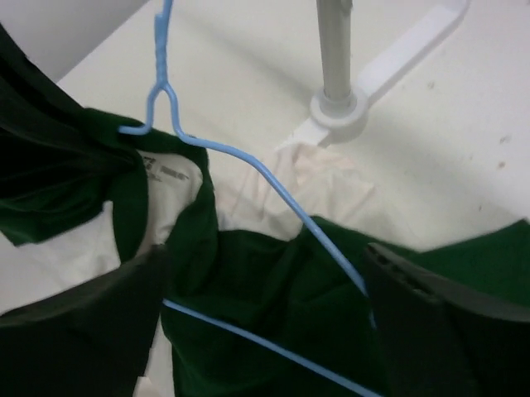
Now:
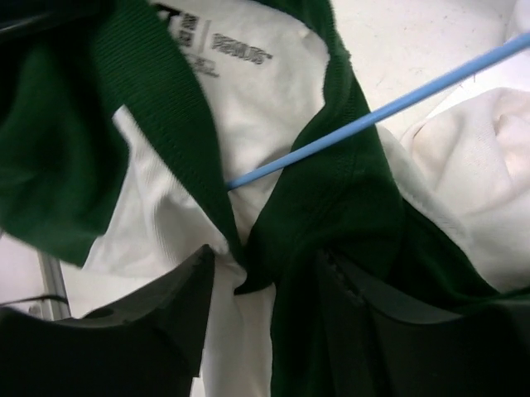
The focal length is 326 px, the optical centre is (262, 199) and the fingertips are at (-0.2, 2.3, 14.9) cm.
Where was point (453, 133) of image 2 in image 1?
[276, 162]
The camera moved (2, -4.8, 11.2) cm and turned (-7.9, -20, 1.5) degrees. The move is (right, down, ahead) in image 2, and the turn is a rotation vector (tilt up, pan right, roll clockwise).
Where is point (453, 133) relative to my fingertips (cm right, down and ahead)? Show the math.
Same point in image 1: (276, 162)
Lens distortion: too large to triangulate
Estimated depth ≈ 16.5 cm
Right of the camera ≈ 9.9 cm
Down from the camera ≈ -3.4 cm
From the fingertips = (right, down, depth) − fingertips = (9.9, -3.4, 16.5) − (-0.2, 2.3, 14.9) = (10.1, -5.7, 1.6) cm
Between the fingers? no
